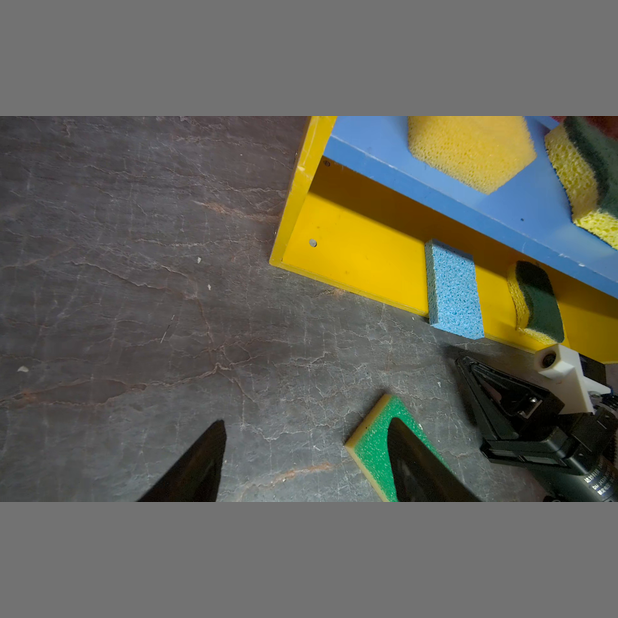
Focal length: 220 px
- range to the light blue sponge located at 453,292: 28.5 cm.
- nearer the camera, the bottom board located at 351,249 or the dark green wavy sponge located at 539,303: The bottom board.
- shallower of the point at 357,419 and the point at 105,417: The point at 105,417.
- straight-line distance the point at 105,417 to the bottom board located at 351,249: 27.5 cm.
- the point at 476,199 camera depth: 14.4 cm.
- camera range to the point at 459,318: 27.5 cm.
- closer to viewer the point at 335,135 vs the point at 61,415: The point at 335,135.
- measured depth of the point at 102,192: 20.9 cm.
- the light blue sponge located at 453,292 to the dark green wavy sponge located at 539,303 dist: 15.5 cm.
